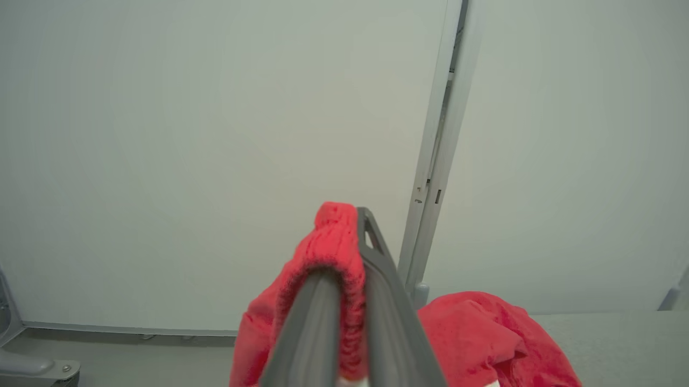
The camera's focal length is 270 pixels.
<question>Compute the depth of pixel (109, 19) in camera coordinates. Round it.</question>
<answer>Around 45 centimetres.</answer>
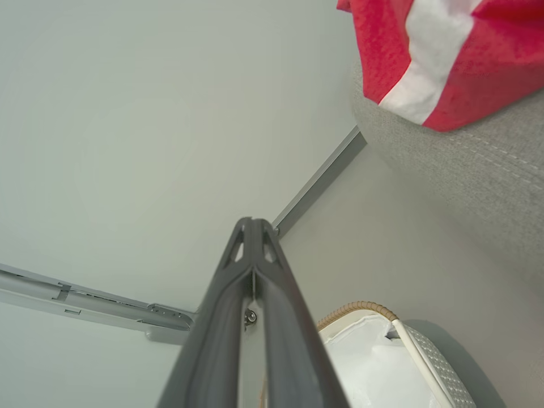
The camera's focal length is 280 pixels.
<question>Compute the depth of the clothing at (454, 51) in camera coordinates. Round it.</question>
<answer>Around 16 centimetres.</answer>
